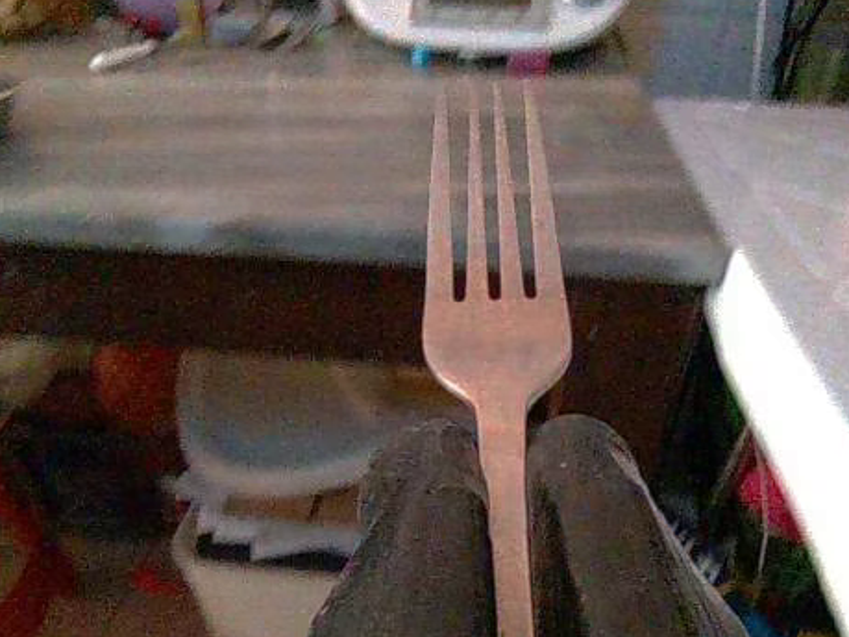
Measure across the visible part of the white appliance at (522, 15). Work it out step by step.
Actual span ≈ 23.6 cm
Edges: (352, 15), (618, 15)
Span in the image = 618 - 352 = 266 px
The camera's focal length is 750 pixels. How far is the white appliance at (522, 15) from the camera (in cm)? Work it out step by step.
Depth = focal length * actual span / span in the image = 750 * 23.6 / 266 = 66.5 cm
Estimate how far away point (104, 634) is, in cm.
96.9
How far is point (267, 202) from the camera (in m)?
0.390
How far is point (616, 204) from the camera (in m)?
0.400
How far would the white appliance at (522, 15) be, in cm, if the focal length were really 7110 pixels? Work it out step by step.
Depth = focal length * actual span / span in the image = 7110 * 23.6 / 266 = 630.8 cm
